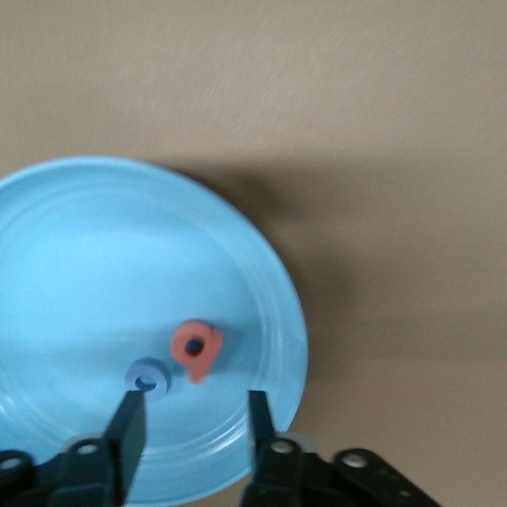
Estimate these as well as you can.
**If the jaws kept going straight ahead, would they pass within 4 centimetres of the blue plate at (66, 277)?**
no

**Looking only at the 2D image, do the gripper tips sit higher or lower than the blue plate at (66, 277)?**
In the 2D image, the gripper tips appear lower than the blue plate at (66, 277).

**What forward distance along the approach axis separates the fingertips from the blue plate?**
5.9 centimetres more.

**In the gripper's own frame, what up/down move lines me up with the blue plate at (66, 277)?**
Go 4.7 centimetres up.

